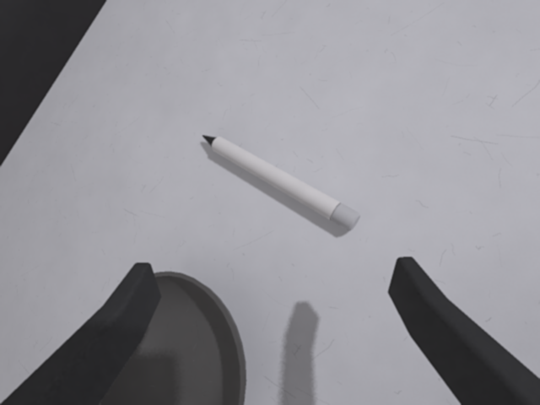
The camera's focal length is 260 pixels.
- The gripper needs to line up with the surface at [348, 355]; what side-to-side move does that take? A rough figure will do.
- To line the gripper up with the surface at [348, 355], it needs to move 2 inches to the right.
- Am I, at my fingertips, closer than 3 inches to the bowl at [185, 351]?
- no
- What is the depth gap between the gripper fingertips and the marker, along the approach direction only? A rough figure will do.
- Along the gripper's pointing direction, the marker lies ahead of the fingertips by 3 inches.
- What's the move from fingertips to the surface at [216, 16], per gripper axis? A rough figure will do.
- In the end effector's own frame, reaching the surface at [216, 16] takes a move of 2 inches to the left, 4 inches up and 9 inches forward.
